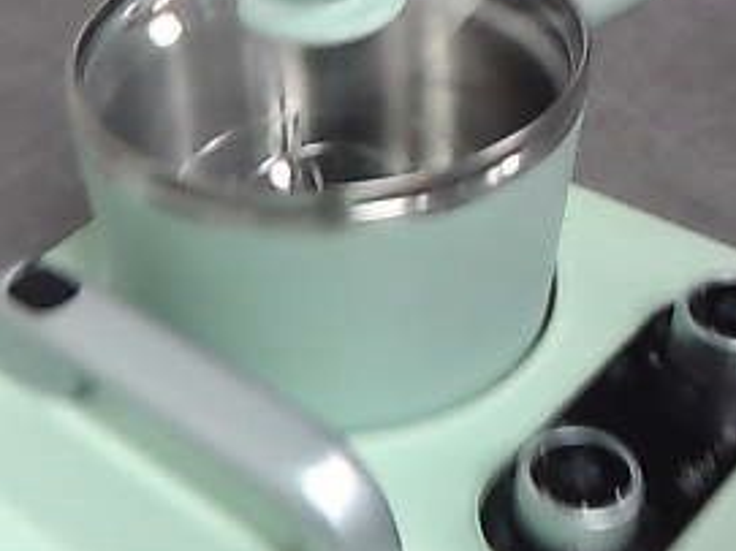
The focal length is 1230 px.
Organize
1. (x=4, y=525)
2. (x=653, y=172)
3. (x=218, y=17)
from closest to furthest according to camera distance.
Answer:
1. (x=4, y=525)
2. (x=218, y=17)
3. (x=653, y=172)

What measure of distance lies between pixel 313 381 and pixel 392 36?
119mm

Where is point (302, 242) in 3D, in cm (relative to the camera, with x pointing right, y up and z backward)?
(-1.7, 0.9, -33.0)

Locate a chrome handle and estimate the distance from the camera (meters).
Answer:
(199, 432), 0.293 meters

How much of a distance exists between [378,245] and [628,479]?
0.09 m

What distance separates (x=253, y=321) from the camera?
353mm

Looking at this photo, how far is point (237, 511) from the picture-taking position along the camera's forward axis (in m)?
0.32

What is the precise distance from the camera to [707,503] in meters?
0.36

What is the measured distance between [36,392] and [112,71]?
4.26 inches

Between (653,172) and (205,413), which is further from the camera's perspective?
(653,172)

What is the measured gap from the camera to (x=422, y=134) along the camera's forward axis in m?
0.42

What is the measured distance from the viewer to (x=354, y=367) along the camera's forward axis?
0.36 meters

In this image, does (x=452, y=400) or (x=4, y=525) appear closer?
(x=4, y=525)

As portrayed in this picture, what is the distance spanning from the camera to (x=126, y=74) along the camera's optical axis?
39.7 centimetres

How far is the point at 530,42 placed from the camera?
0.41 m

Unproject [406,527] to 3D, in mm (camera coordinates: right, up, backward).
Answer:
(11, -72, -352)

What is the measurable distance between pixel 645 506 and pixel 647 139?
0.914ft

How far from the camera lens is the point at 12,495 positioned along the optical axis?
325 millimetres
